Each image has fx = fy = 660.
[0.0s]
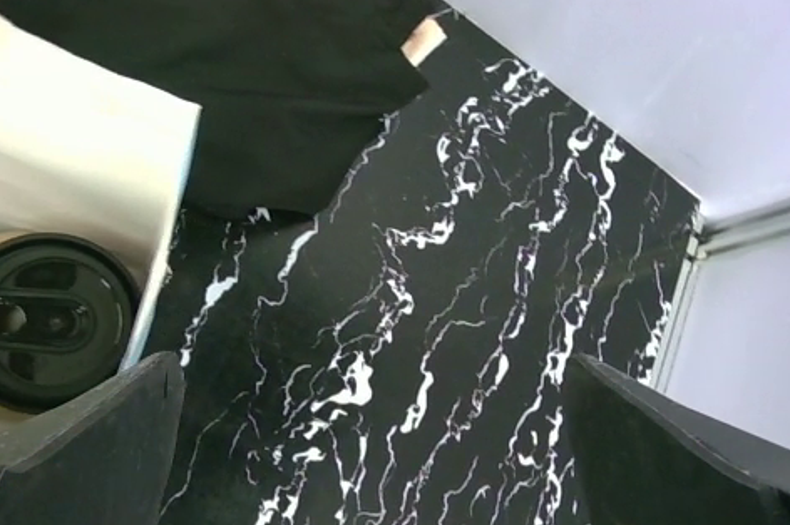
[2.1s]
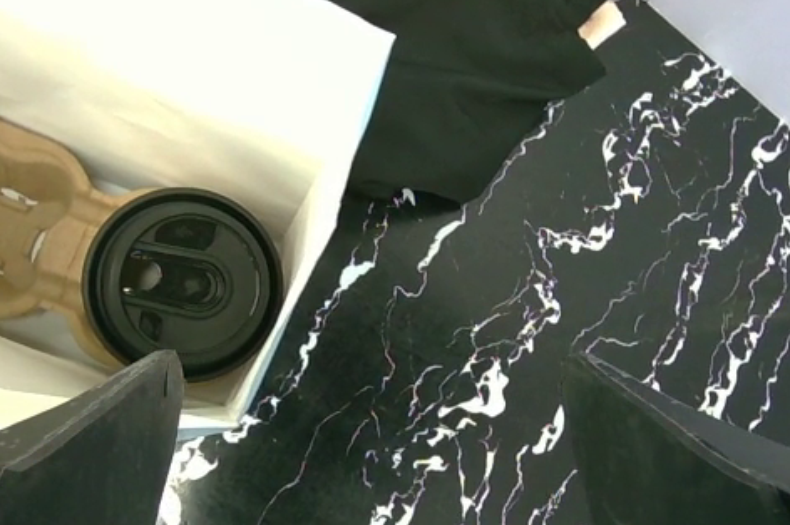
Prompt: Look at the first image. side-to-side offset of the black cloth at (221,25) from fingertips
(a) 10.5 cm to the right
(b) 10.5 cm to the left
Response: (b)

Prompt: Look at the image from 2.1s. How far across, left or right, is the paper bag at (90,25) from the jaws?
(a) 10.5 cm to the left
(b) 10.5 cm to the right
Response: (a)

